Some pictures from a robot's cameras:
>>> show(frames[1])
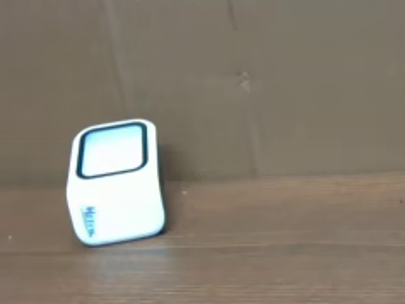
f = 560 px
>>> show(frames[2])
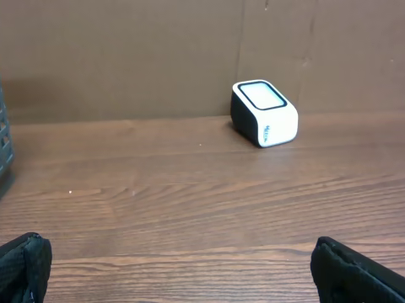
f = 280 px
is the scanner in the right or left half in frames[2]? Right.
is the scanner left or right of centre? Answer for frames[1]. Left.
